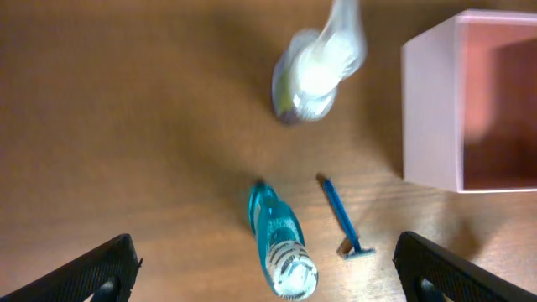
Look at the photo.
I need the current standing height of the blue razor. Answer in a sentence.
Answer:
As it sits, the blue razor is 1.9 cm tall.
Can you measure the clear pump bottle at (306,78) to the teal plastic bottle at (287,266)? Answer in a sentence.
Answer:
The 3D distance between the clear pump bottle at (306,78) and the teal plastic bottle at (287,266) comes to 14.9 cm.
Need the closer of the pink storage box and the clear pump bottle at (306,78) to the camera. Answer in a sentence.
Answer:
Measured from the camera, the closer of the pink storage box and the clear pump bottle at (306,78) is the clear pump bottle.
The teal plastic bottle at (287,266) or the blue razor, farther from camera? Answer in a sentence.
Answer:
Of the teal plastic bottle at (287,266) and the blue razor, the more distant from the viewpoint is the blue razor.
